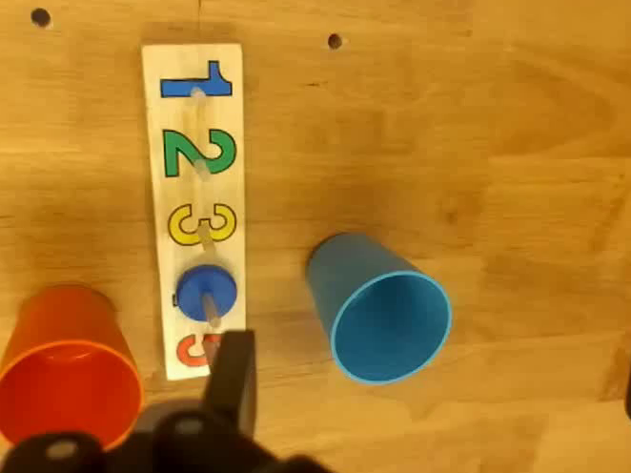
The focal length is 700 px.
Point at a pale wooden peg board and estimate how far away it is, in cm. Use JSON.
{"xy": [198, 132], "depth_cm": 40.1}
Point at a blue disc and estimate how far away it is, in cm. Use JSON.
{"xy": [203, 283], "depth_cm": 43.3}
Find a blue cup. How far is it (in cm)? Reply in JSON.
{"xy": [390, 326], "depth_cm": 46.2}
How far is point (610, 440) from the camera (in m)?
0.658
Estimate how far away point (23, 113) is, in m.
0.376
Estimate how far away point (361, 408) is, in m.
0.544
